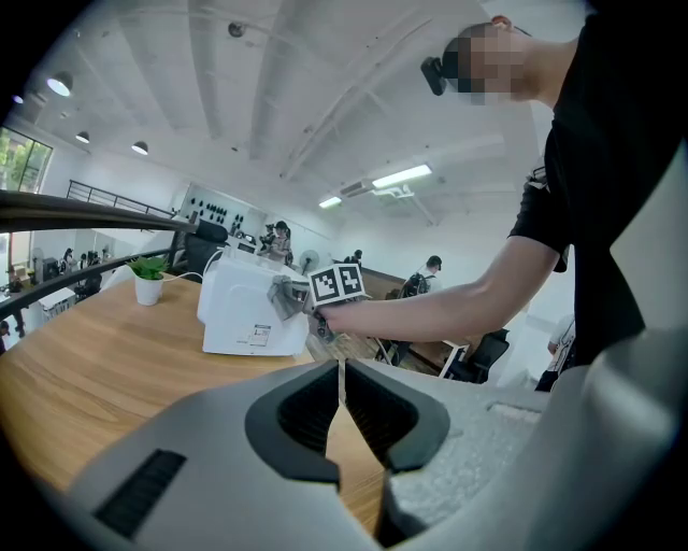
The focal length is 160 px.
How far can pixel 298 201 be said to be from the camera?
5216 mm

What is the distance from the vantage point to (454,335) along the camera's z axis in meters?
0.222

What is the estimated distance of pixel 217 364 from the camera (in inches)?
12.88

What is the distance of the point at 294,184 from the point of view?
500.8 cm

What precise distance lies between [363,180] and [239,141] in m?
3.807

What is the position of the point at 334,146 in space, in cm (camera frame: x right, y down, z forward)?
(-15.8, -269.9, 285.4)

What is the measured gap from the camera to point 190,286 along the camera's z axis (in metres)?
0.649

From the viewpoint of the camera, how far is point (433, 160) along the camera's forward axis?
2172mm

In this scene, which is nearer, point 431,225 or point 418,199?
point 418,199

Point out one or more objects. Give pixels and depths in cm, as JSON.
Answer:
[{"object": "cloth", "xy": [285, 299], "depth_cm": 40.9}]

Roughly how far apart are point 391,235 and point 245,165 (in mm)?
4919

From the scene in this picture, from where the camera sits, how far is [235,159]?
149.98 inches

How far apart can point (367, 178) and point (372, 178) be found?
0.355ft

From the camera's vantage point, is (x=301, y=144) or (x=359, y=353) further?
(x=301, y=144)

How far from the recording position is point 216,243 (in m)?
1.320

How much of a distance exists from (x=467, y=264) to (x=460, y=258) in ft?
0.557

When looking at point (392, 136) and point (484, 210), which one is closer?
point (392, 136)

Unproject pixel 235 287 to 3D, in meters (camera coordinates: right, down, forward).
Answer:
(-0.257, 0.027, 0.352)
